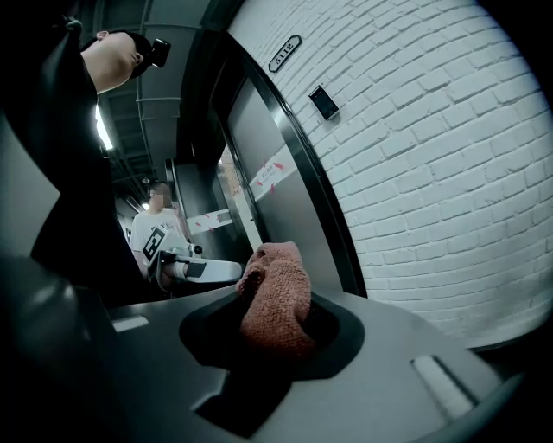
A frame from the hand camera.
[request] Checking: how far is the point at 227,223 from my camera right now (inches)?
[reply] It's 82.1 inches away.
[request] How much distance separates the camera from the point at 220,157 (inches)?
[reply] Approximately 85.6 inches.
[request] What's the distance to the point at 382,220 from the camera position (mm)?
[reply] Roughly 402 millimeters from the viewpoint.
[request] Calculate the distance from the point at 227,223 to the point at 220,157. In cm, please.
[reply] Somewhere around 123.0 centimeters.
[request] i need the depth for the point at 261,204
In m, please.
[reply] About 1.289 meters from the camera.
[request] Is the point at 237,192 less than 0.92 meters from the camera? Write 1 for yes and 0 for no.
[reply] 0
